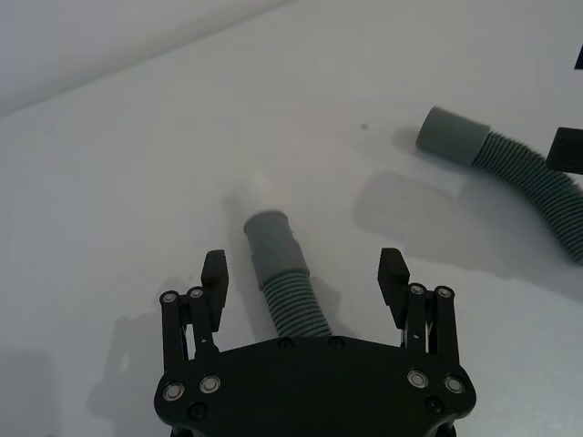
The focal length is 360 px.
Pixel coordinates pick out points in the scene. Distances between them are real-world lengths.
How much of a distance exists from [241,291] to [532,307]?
0.552 ft

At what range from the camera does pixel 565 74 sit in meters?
0.360

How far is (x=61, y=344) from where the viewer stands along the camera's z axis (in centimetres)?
16.1

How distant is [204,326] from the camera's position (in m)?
0.131

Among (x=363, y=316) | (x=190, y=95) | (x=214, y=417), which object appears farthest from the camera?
(x=190, y=95)

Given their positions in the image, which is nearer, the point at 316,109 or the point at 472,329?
the point at 472,329

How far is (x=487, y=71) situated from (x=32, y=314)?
40.1 cm

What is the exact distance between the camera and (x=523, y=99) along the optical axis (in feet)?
1.062

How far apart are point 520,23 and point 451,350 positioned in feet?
1.456

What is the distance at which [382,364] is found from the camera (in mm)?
101

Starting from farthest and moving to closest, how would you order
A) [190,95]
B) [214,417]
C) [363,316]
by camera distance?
[190,95] → [363,316] → [214,417]

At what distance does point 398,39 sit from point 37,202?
330 mm

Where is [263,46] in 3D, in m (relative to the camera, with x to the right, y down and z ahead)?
(-0.023, -0.149, 0.307)

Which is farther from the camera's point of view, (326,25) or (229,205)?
(326,25)

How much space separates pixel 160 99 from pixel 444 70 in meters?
0.252

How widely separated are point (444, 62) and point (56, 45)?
1.056ft

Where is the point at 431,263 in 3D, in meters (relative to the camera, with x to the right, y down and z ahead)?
(0.084, 0.026, 0.213)

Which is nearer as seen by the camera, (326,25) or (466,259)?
(466,259)

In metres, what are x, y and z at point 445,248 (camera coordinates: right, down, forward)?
(0.096, 0.018, 0.220)

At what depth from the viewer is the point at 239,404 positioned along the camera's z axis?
91 mm

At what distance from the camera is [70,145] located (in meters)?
0.222

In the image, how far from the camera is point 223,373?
0.101 metres

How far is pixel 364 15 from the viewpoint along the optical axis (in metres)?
0.361
